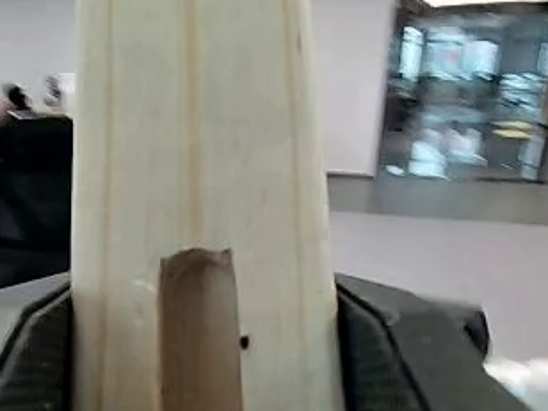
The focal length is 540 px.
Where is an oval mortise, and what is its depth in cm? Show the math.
Pixel: (198, 317)
Endpoints: (161, 379), (241, 378)
Size in pixels = √((241 − 161)² + (379 − 378)²) = 80 px
Physical size ≈ 1.2 cm
Depth = focal length × physical size / size in pixels = 540 × 1.2 / 80 = 8.1 cm
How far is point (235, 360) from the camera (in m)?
0.080
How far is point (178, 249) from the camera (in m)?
0.082
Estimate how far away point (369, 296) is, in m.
0.078
